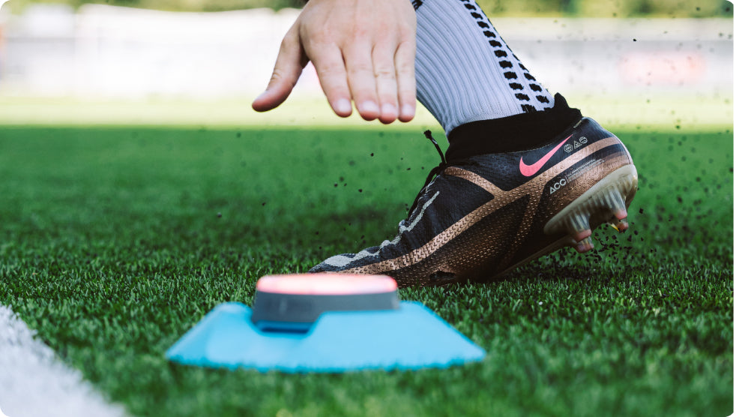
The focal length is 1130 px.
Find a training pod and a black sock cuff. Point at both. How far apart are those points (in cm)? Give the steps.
Training pod: pixel (324, 329), depth ≈ 67.6 cm
Black sock cuff: pixel (512, 132), depth ≈ 89.2 cm
Offset in the image plane ≈ 19.3 cm
Depth offset = 89.2 - 67.6 = 21.6 cm
Total distance = sqrt(offset in the image plane^2 + depth offset^2) = sqrt(19.3^2 + 21.6^2) = 29.0 cm
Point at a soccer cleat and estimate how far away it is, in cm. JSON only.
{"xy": [505, 210], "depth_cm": 87.6}
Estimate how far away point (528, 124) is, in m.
0.89
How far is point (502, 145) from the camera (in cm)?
89.0
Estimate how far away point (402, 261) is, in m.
0.88
